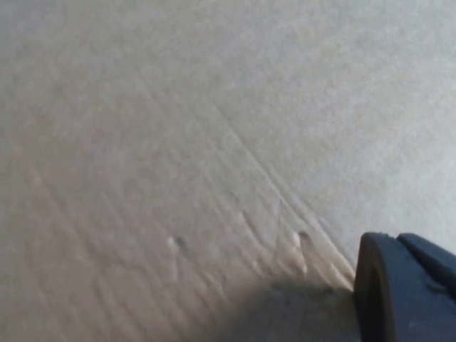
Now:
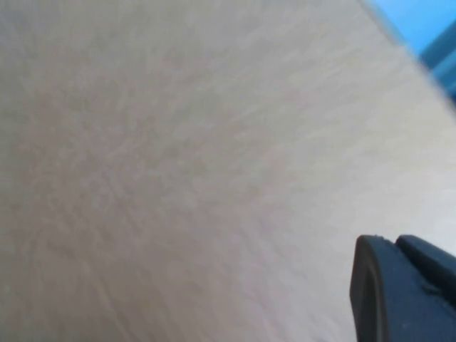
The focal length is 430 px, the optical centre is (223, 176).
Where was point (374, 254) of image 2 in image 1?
on the gripper
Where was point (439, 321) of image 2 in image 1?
on the gripper
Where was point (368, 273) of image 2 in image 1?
on the gripper
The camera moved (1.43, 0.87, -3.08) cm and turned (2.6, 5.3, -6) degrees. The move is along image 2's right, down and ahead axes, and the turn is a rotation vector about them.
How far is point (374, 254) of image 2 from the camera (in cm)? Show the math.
Same point in image 1: it moves with the camera, so can't triangulate
Depth by eye ≈ 10.3 cm
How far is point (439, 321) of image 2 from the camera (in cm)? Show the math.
Same point in image 1: it moves with the camera, so can't triangulate
Depth by eye ≈ 7.7 cm
